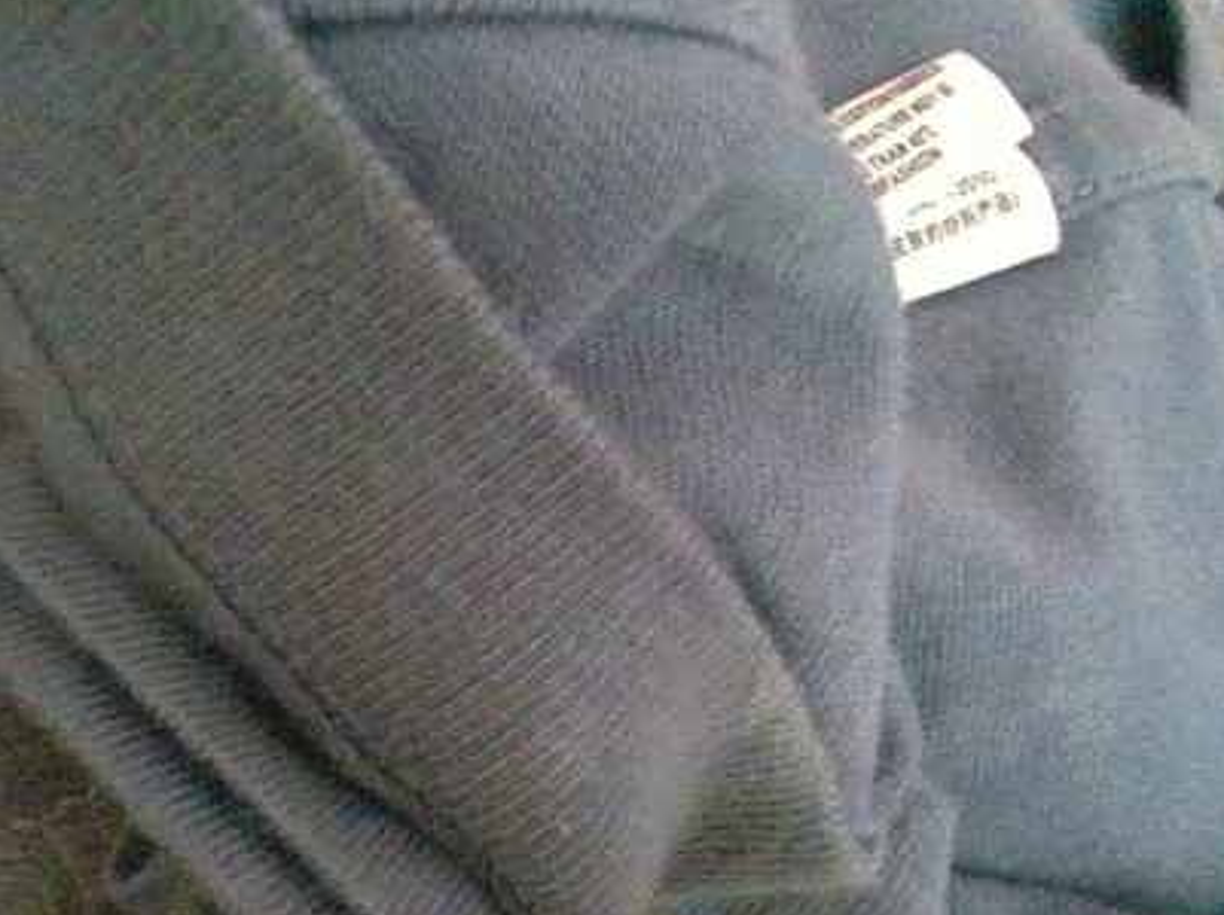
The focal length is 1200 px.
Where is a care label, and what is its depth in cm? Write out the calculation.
Position in the image: (944, 175)
Opposite edges: (909, 71), (992, 274)
Apparent size = sqrt((992 - 909)**2 + (274 - 71)**2) = 219 px
Actual size ~ 2.1 cm
Depth = focal length * actual size / apparent size = 1200 * 2.1 / 219 = 11.5 cm
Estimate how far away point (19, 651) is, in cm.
7.2
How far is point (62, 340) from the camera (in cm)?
6.7
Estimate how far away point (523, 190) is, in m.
0.073
